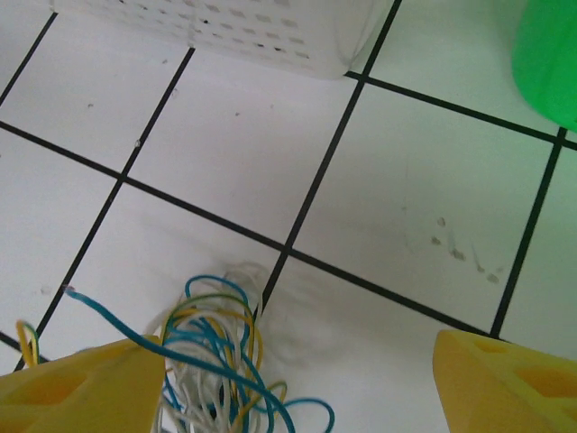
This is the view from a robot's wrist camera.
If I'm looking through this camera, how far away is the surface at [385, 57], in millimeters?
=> About 190 mm.
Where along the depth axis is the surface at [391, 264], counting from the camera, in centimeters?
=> About 16.6 cm.
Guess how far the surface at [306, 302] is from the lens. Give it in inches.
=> About 6.6 in.
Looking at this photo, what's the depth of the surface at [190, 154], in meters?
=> About 0.192 m.
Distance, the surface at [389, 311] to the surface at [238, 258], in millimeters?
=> About 76 mm.
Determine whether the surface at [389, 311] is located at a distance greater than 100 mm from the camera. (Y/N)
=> Y.
